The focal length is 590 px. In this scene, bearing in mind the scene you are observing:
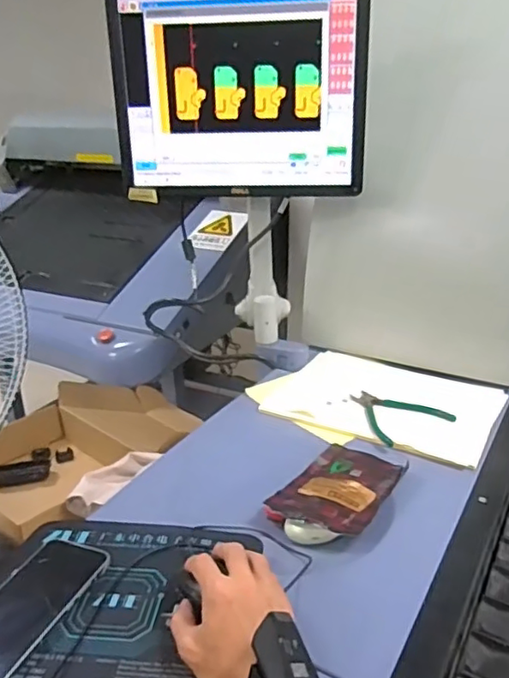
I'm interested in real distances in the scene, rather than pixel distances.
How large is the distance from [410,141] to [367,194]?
0.326 feet

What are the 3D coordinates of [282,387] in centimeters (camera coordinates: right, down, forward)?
(4.4, 7.6, 93.3)

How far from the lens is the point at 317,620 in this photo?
0.520 meters

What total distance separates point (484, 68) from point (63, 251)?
1447 mm

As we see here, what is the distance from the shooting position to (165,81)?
88.2cm

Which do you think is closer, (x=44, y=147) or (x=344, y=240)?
(x=344, y=240)

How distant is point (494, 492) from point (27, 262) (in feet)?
5.520

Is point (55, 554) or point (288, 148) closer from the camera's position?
point (55, 554)

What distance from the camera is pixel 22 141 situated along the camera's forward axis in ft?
7.223

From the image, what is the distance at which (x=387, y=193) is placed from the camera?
3.043ft

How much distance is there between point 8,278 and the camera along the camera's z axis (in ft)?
2.896

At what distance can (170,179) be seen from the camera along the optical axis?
934 mm

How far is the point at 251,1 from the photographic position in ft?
2.712

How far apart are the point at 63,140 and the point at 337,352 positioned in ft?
5.388

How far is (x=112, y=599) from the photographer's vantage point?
545 mm

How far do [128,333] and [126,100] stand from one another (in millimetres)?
781

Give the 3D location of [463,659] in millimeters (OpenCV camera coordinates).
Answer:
(176, 270, 491)

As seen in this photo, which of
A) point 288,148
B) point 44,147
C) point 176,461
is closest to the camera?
point 176,461

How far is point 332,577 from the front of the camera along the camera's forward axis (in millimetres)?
573

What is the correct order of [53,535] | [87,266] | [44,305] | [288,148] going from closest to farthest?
[53,535] → [288,148] → [44,305] → [87,266]

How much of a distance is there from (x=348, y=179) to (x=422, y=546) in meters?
0.531

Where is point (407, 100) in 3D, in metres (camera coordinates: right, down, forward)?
(0.237, -0.368, 0.923)
